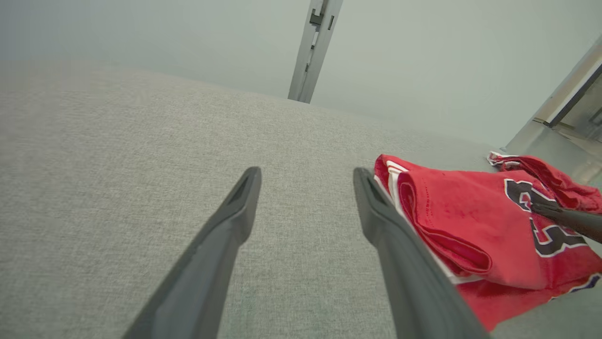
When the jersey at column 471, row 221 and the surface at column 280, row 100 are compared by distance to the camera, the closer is the jersey at column 471, row 221.
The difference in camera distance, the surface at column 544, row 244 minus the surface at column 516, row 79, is -58.3 cm.
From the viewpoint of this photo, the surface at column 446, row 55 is 72.5 cm away.
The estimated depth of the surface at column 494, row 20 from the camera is 67.7 cm.
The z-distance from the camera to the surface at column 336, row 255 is 19.1 cm.
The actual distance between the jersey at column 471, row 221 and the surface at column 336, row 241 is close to 13.8 cm.
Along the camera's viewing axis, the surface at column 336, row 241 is 20.2 cm out.
